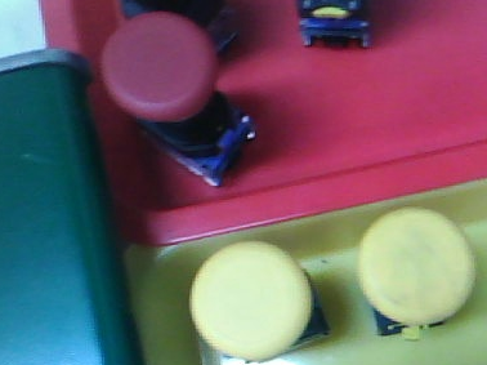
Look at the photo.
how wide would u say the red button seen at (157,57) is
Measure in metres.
About 0.04 metres.
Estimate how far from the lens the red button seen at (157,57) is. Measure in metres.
About 0.21 metres.
